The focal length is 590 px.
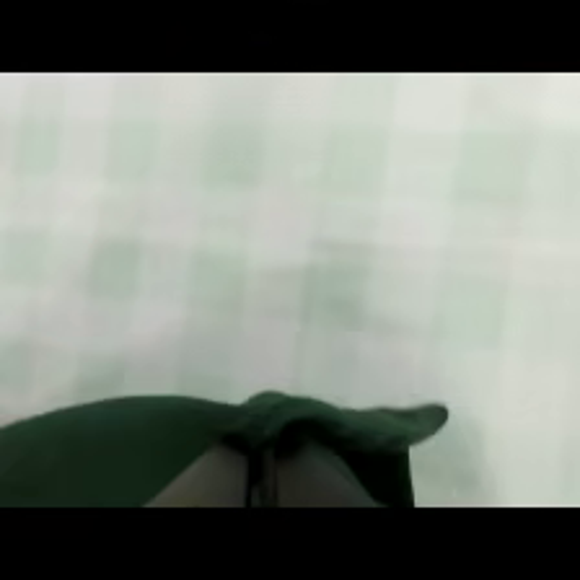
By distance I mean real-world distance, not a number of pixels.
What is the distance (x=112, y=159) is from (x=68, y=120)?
1.94 inches

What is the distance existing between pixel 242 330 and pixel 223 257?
0.05m

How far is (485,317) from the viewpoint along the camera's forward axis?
331 mm

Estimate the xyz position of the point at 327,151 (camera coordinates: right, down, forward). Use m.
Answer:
(0.046, -0.105, 0.363)

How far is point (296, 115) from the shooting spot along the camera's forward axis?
0.37 metres

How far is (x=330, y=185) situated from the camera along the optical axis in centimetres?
36.2

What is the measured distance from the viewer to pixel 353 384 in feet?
1.16

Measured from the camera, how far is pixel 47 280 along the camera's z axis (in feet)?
1.39

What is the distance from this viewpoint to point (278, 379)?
369 mm

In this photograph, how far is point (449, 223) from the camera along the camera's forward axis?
338 millimetres

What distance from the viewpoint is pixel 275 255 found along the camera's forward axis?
14.61 inches

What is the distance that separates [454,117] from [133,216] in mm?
212

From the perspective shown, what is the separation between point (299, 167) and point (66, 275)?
0.591ft

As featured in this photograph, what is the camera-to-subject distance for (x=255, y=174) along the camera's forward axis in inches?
14.88

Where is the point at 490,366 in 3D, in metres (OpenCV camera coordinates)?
(0.132, 0.024, 0.329)

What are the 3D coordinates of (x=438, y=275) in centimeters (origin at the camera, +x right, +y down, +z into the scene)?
(10.7, -2.7, 33.9)

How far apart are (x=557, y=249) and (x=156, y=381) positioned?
0.25 metres

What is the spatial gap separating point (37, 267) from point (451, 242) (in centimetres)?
28.2
